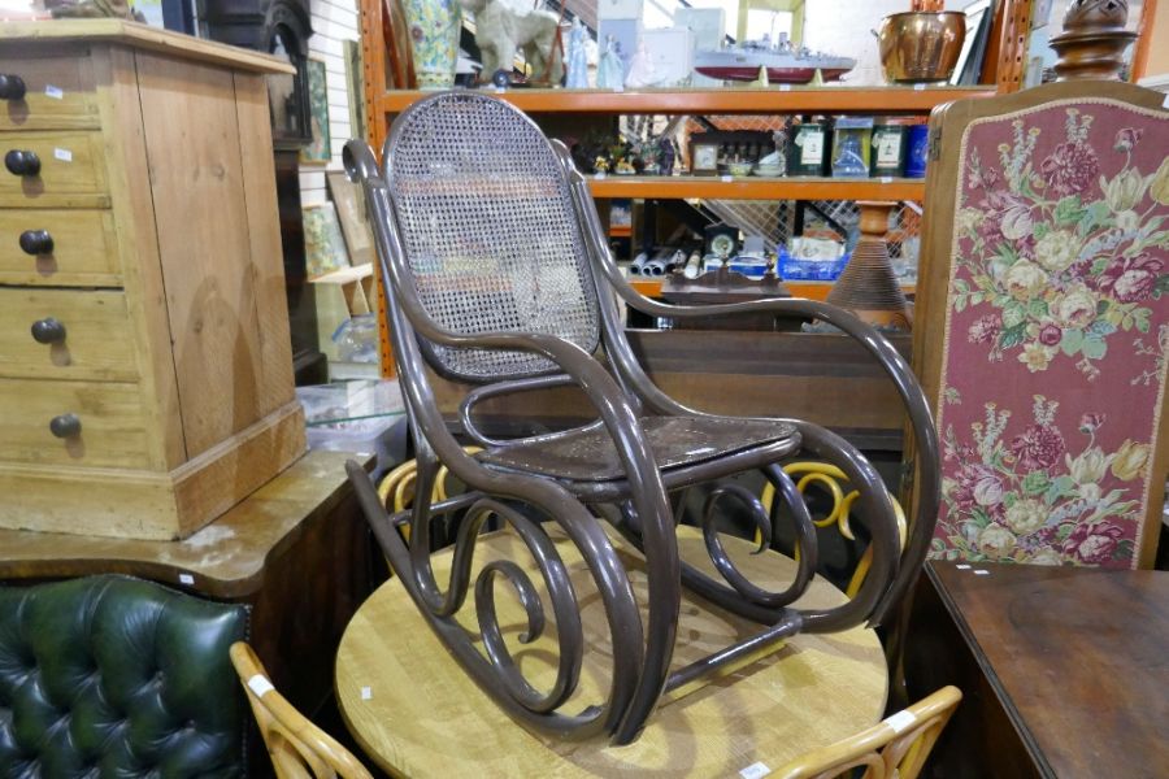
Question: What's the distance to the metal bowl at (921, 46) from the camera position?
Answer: It's roughly 252.2 cm from the lens.

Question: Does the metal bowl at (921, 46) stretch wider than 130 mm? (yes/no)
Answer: yes

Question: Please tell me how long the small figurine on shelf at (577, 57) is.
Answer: About 18.3 cm.

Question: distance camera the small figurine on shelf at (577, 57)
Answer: Somewhere near 275.3 cm.

